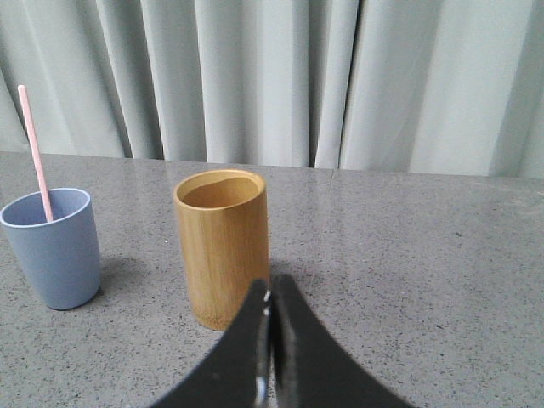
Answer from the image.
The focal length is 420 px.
Work out how far point (431,180) is from the camera's viewpoint. Tell me briefly.
From where the picture was taken, point (431,180) is about 0.664 metres away.
What's the camera depth reading for point (208,69)? Tell me briefly.
The estimated depth of point (208,69) from the camera is 0.693 metres.
Guess how far point (409,218) is from the lens. Tell me briefly.
The camera sees point (409,218) at a depth of 0.563 metres.
Please estimate how far point (215,342) lies from point (208,69). Tell me briefly.
Going straight from point (215,342) to point (208,69) covers 0.468 metres.
What depth would a depth sensor at the camera report for point (246,370)? Tell me briefly.
In camera coordinates, point (246,370) has a depth of 0.071 metres.
If you stretched a string from point (431,180) straight to point (246,370), how long would it be? Tell me briefly.
The vector from point (431,180) to point (246,370) has a length of 0.650 metres.
